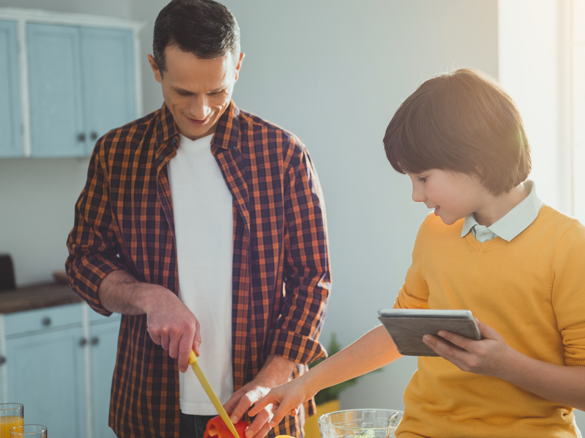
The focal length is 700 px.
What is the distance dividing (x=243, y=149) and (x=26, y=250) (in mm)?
2709

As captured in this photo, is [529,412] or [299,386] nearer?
[529,412]

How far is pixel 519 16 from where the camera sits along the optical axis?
2.99 metres

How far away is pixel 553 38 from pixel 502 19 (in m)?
0.41

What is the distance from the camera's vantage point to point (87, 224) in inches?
72.9

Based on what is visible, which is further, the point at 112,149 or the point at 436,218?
the point at 112,149

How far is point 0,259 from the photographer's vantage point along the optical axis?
148 inches

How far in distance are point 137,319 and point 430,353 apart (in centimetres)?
92

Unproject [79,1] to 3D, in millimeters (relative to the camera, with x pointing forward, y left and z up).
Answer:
(4294, 1288, 1318)

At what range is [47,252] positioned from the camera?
4178 millimetres

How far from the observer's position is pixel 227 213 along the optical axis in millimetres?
1773

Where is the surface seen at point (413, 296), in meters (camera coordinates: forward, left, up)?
(1.39, -0.24, -0.16)

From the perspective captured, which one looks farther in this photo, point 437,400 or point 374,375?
point 374,375

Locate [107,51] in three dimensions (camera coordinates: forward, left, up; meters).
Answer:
(3.98, 1.04, 0.94)

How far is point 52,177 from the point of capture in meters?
4.20

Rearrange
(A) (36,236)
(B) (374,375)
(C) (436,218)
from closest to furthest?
(C) (436,218) → (B) (374,375) → (A) (36,236)

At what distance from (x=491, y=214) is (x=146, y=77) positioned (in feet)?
11.8

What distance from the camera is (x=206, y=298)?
1.76 m

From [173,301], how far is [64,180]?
2931 millimetres

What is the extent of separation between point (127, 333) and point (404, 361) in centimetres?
175

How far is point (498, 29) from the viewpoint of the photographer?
9.47 feet

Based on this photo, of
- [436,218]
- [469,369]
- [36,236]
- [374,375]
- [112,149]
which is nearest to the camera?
[469,369]

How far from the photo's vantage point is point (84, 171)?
4.34m
